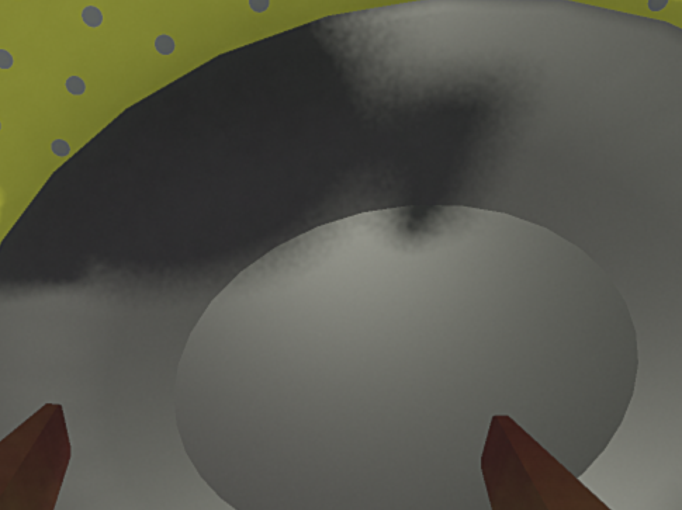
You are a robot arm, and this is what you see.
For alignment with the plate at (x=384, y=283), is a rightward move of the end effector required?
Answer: yes
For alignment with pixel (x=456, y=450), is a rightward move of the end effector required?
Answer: yes
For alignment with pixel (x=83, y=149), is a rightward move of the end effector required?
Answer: no
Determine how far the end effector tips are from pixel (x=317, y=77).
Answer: That's about 7.0 cm.
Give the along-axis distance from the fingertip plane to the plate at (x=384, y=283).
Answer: It's 5.2 cm.
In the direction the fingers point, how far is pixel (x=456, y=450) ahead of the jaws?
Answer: That'd be 5.2 cm.
